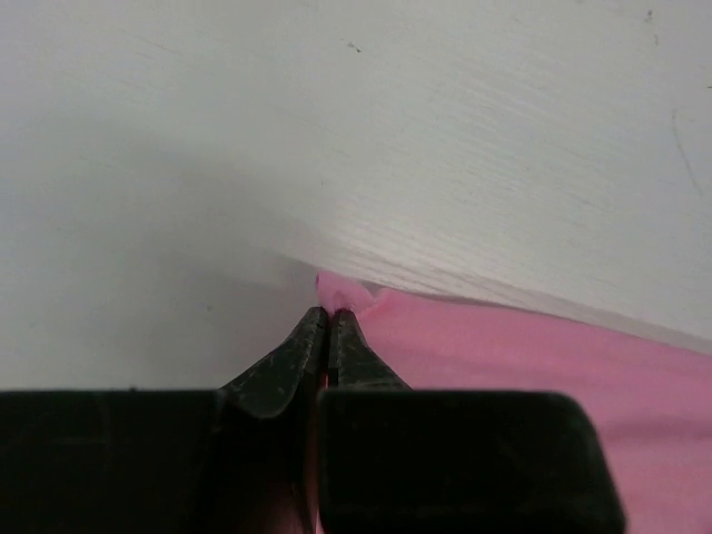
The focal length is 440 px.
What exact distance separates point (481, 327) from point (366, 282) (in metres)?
0.051

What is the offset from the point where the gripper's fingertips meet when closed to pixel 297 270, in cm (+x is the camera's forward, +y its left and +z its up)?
(2.7, 1.5, 1.7)

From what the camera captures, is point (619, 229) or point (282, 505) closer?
point (282, 505)

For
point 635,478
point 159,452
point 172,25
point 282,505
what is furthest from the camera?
point 635,478

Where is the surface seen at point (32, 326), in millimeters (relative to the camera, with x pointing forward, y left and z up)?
(169, 123, -22)

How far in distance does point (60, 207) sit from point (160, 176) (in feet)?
0.132

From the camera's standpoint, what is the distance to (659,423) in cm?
18.7

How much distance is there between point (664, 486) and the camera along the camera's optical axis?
192 millimetres

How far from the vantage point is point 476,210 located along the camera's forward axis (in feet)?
0.597

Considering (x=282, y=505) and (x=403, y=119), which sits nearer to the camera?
(x=282, y=505)

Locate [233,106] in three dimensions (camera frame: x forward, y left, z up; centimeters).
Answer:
(17.2, 4.5, 6.5)

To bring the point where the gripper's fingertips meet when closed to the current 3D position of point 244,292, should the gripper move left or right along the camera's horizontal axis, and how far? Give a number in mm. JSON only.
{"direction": "left", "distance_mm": 36}

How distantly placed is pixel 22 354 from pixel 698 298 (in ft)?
0.933

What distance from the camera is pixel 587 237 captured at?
187 mm

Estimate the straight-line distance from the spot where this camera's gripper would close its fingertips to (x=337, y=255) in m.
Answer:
0.037

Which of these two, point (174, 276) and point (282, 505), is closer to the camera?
point (282, 505)

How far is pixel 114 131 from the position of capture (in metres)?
0.169

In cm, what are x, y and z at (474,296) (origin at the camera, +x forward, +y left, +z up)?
(18.3, -5.3, -1.1)

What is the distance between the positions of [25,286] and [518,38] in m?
0.224

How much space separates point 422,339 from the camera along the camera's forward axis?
0.582 ft

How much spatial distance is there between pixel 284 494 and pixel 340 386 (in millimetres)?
23

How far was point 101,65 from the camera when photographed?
168mm

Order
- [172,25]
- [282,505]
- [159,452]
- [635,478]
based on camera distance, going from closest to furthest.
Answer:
[159,452]
[282,505]
[172,25]
[635,478]

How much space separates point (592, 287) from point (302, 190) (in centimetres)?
13.1

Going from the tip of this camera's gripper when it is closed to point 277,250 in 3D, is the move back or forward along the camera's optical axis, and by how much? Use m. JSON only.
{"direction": "forward", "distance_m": 0.026}

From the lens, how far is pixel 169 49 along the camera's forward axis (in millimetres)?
170

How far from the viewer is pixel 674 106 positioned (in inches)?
7.44
